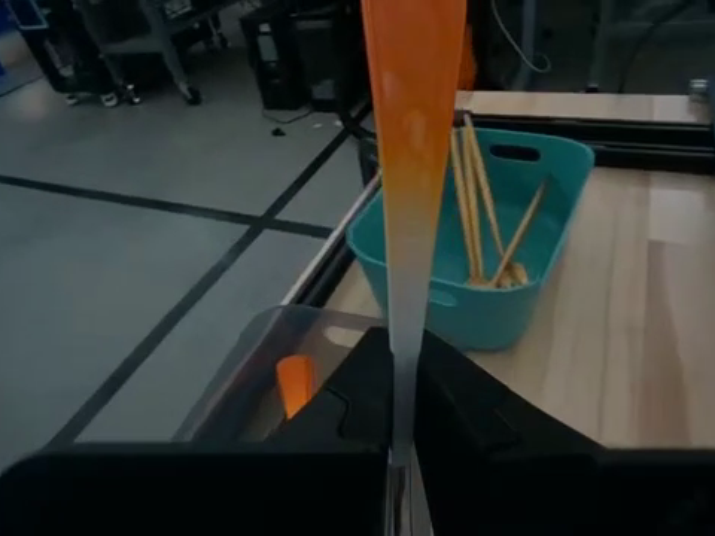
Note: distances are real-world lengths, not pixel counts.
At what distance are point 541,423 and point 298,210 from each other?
205.7 centimetres

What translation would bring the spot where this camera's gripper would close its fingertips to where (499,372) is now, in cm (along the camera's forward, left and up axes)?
(23.4, -9.1, -5.5)

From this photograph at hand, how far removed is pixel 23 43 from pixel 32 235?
3603 millimetres

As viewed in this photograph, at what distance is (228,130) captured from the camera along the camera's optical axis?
284.1 centimetres

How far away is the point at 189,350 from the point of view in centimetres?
156.7

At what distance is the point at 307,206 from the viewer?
2.105m

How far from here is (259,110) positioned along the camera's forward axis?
297.6 centimetres

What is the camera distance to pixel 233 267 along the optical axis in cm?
186.6

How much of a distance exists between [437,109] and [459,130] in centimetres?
40.2

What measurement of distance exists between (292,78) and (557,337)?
8.882ft

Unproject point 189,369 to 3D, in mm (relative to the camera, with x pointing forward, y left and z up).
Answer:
(1507, 524, -319)

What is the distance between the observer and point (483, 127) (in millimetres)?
602

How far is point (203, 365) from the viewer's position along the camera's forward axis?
151.4 cm

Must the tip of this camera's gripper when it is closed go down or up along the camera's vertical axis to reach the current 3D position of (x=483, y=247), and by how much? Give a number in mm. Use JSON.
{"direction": "up", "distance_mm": 38}

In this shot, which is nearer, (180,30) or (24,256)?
(24,256)

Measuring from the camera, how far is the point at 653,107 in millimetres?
576

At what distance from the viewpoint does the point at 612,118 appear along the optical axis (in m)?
0.544

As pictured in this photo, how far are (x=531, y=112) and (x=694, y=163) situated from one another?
8.18 inches

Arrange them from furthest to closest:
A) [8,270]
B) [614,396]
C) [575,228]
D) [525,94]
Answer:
[8,270] > [525,94] > [575,228] > [614,396]

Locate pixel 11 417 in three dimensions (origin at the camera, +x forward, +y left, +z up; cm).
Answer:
(147.7, 106.8, -46.2)

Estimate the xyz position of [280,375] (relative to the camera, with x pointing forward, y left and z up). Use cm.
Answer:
(31.8, 5.1, -7.1)

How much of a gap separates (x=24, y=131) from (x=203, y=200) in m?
2.059

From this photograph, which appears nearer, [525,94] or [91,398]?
[525,94]

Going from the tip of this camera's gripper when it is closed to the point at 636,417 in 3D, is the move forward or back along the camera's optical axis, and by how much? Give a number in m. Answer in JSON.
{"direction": "forward", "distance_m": 0.192}

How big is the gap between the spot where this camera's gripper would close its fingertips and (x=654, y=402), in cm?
27.7

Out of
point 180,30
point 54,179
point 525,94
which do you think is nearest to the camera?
point 525,94

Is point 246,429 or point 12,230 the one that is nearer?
point 246,429
